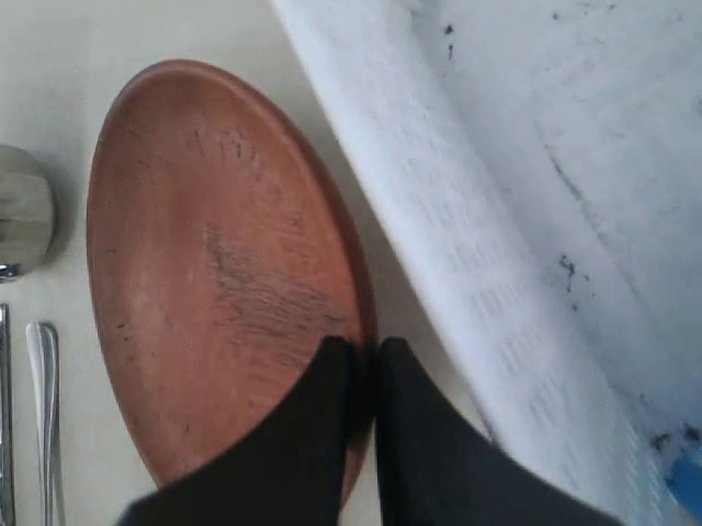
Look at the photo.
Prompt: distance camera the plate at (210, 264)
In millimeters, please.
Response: 167

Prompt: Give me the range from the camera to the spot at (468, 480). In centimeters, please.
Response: 6.5

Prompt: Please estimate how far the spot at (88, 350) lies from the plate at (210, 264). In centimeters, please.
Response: 13.1

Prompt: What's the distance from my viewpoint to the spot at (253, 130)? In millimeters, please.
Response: 140

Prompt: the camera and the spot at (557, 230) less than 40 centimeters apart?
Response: Yes

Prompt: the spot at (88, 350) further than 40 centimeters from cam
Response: No

